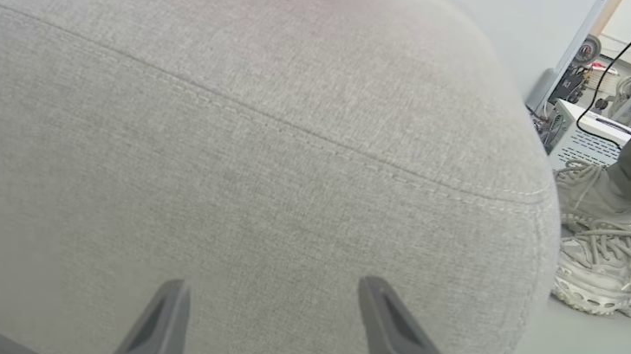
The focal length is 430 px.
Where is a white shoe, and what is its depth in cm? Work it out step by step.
Pixel: (614, 278)
Edge pixels: (613, 312), (628, 227)
Apparent size = sqrt((628 - 613)^2 + (312 - 227)^2) = 86 px
Actual size: about 13.7 cm
Distance = focal length * actual size / apparent size = 430 * 13.7 / 86 = 68.5 cm
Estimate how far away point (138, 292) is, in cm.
21.8
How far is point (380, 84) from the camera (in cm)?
20.2
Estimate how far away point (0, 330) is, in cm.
27.6
